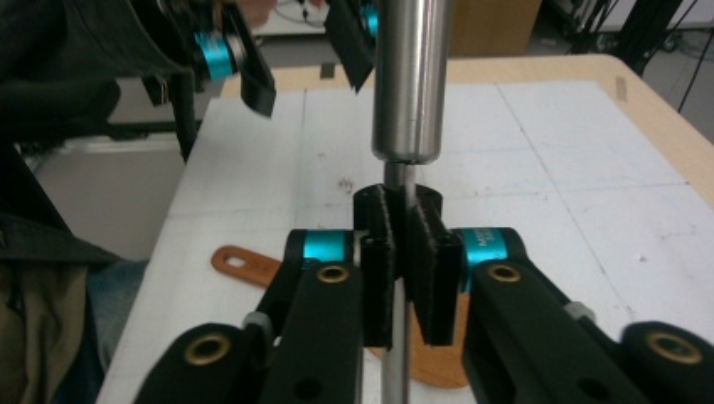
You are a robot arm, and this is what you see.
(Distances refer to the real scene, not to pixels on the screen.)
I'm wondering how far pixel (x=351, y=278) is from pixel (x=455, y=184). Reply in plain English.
About 31.3 cm apart.

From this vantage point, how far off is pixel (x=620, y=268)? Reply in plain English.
I'd estimate 29.5 cm.

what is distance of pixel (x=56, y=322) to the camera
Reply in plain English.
Roughly 32.8 cm.

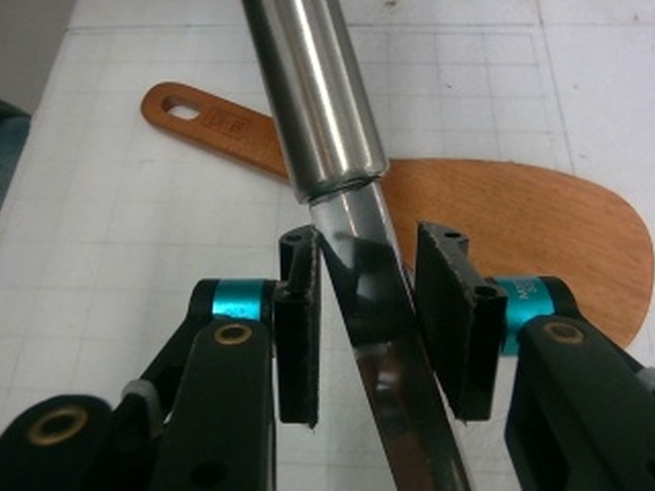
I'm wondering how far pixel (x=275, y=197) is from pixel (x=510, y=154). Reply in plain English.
About 10.5 cm apart.

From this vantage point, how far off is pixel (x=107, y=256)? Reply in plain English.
I'd estimate 18.2 cm.

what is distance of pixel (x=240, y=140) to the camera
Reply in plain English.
Roughly 19.2 cm.

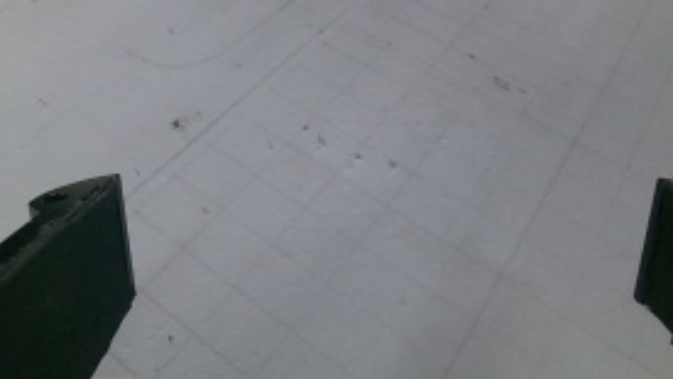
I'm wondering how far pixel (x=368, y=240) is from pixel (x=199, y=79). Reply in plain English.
About 10.5 cm apart.

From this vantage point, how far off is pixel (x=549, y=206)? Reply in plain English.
I'd estimate 20.9 cm.

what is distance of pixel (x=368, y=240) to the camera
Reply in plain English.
Roughly 19.3 cm.

